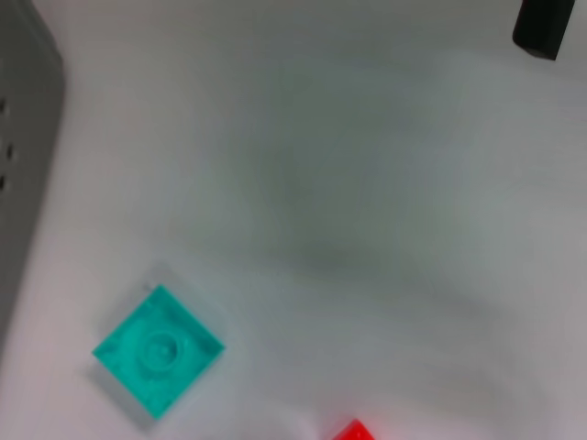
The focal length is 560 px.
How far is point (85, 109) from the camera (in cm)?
22.0
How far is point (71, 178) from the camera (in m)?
0.213
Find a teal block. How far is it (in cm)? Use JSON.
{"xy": [158, 352], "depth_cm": 19.3}
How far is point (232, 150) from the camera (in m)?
0.216
